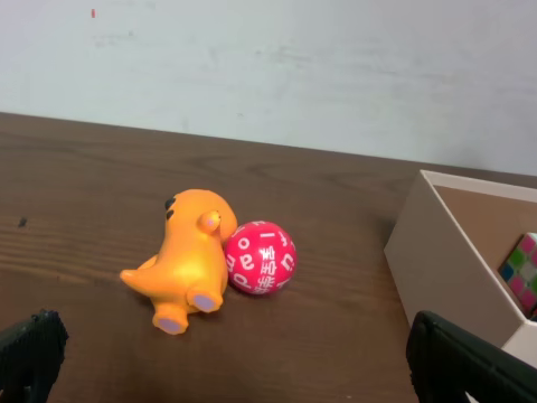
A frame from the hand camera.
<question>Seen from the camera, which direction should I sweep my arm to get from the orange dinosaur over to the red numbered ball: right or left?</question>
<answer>right</answer>
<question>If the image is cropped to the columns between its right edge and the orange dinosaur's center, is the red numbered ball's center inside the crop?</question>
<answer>yes</answer>
